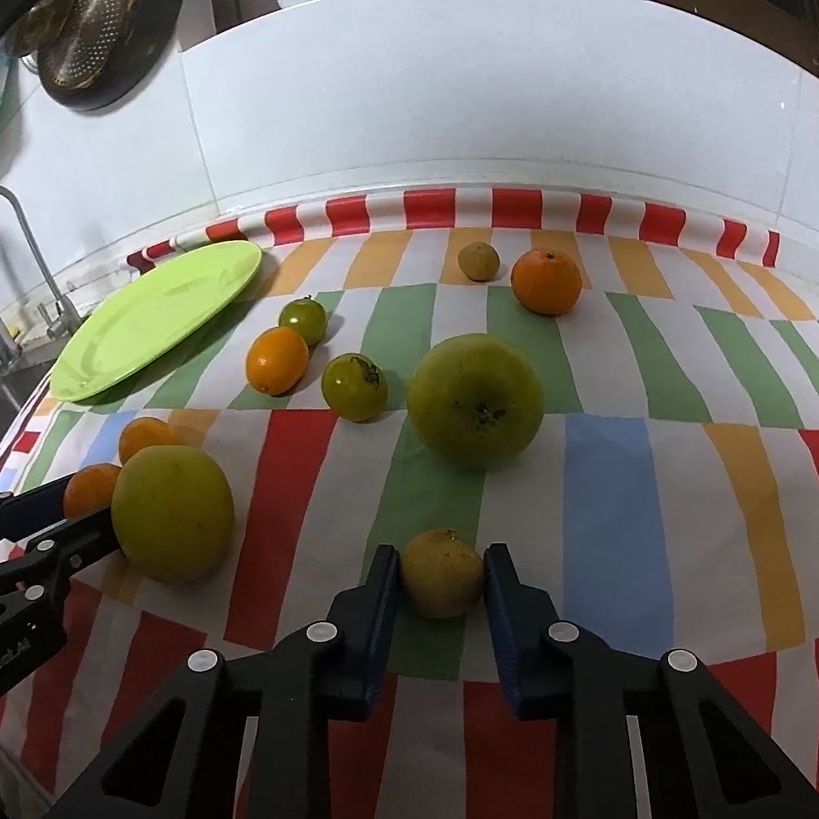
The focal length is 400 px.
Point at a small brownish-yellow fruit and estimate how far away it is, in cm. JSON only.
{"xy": [440, 566], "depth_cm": 10.9}
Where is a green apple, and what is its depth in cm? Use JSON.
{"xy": [473, 395], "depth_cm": 12.9}
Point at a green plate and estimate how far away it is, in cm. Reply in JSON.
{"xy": [139, 322], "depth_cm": 27.0}
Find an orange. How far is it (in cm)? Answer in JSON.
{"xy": [545, 277], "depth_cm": 20.2}
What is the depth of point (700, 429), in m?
0.16
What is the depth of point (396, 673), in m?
0.11
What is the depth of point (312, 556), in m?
0.14
